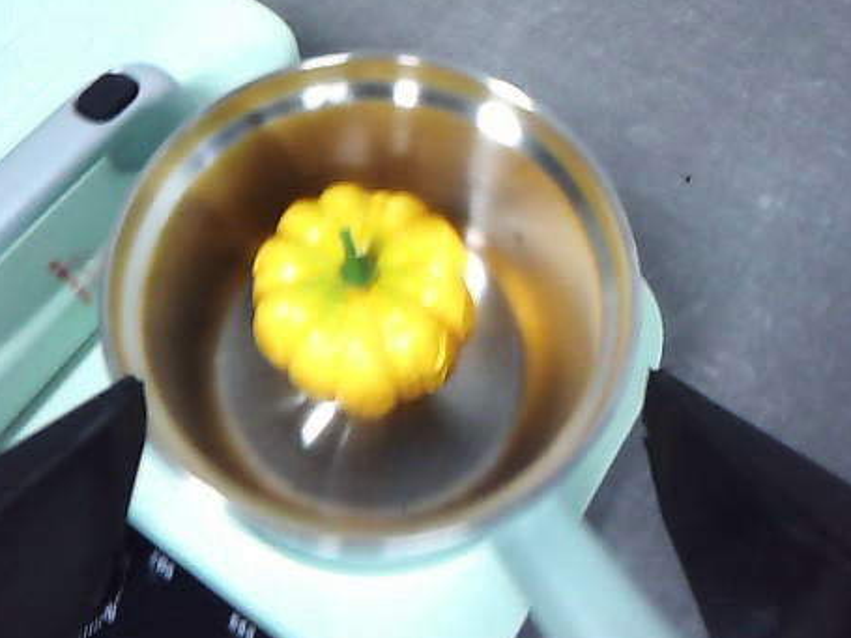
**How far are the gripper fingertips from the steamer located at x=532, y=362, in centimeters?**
18.0

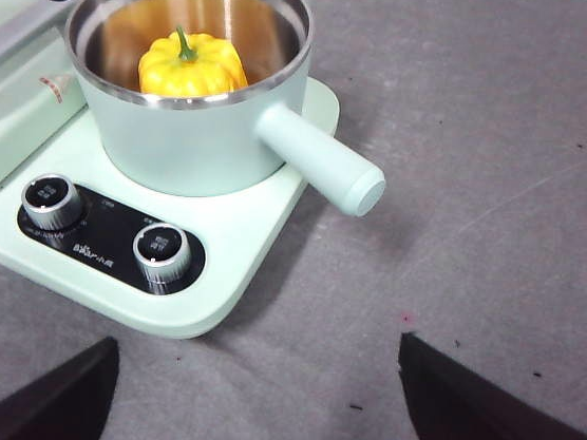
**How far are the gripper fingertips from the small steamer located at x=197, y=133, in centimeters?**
18.7

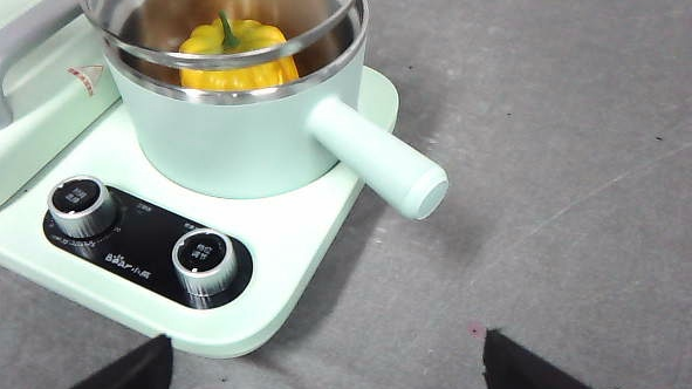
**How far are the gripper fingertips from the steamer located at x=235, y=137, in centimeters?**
19.1

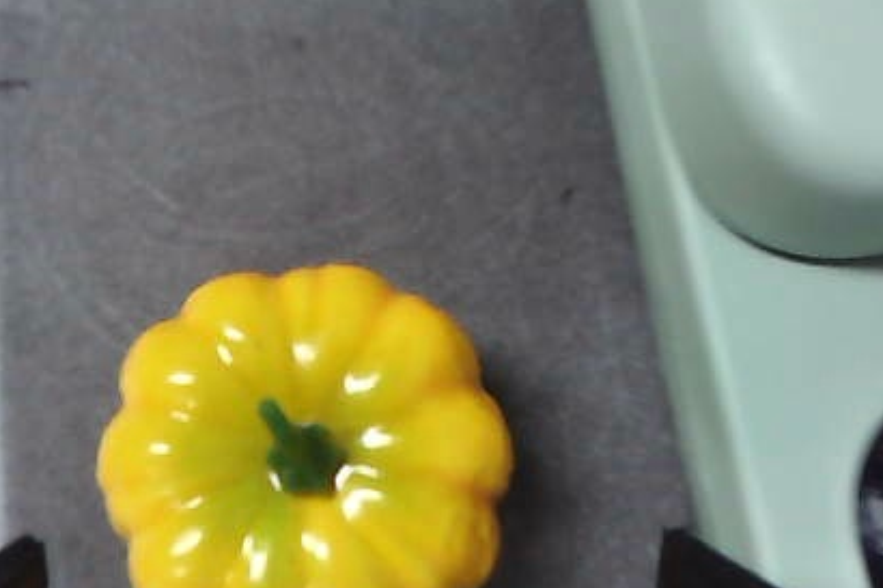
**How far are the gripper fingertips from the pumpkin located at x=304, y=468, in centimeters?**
4.5

